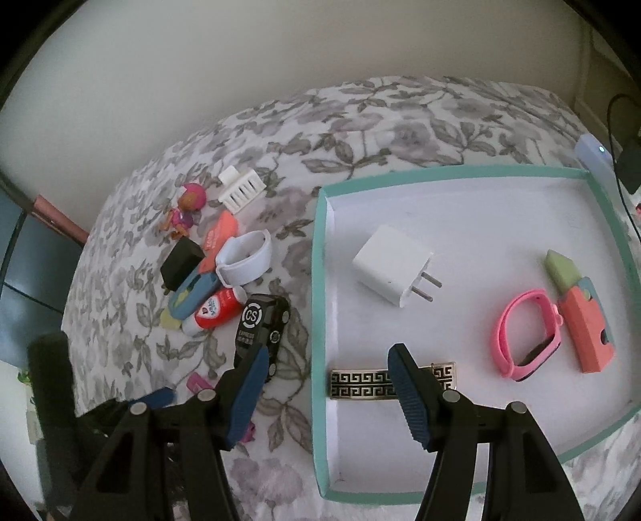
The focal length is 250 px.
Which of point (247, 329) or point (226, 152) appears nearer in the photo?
point (247, 329)

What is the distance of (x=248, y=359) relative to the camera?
0.096 meters

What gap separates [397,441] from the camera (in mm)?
134

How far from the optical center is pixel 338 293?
188 millimetres

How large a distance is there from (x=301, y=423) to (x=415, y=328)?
0.109m

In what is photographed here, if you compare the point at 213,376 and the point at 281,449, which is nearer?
the point at 281,449

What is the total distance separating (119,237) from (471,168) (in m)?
0.612

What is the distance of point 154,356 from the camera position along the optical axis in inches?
9.05

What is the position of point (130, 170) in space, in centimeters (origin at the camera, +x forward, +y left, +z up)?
(57.0, 65.2, 37.5)

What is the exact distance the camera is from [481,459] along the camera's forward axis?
109 millimetres

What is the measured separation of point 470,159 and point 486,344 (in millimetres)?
183

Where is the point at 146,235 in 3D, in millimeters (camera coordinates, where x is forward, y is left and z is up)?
(317, 288, 76)

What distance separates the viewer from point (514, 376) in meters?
0.110

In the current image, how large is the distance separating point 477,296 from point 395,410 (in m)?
0.098

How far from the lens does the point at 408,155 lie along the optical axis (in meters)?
0.220

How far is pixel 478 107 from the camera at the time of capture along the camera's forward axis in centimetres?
22.1

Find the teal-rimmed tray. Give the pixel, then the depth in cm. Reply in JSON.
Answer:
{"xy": [319, 305], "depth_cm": 16.3}

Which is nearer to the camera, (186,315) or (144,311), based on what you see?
(186,315)
